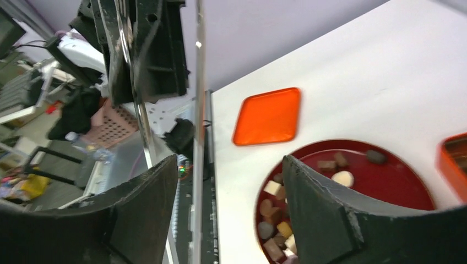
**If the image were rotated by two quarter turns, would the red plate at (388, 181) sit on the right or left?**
left

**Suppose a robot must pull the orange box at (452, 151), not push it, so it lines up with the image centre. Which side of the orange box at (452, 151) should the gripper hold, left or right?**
left

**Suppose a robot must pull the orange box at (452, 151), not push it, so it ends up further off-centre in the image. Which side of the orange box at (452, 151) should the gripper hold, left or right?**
right

